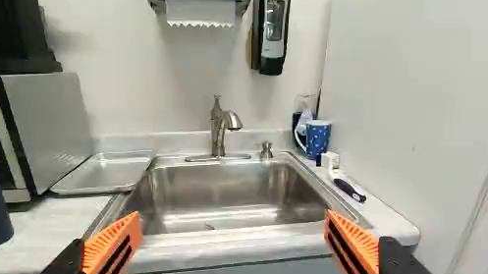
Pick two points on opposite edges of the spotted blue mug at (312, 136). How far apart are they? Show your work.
Real span: about 14.2 cm
Edge pixels: (310, 158), (315, 120)
Span in the image = sqrt((315 - 310)^2 + (158 - 120)^2) = 38 px
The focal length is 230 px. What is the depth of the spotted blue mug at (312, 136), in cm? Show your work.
Distance = focal length * real span / span in the image = 230 * 14.2 / 38 = 85.9 cm
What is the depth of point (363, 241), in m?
0.139
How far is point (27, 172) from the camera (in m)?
0.555
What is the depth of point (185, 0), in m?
0.653
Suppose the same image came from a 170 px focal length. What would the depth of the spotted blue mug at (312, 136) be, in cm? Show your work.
Distance = focal length * real span / span in the image = 170 * 14.2 / 38 = 63.5 cm
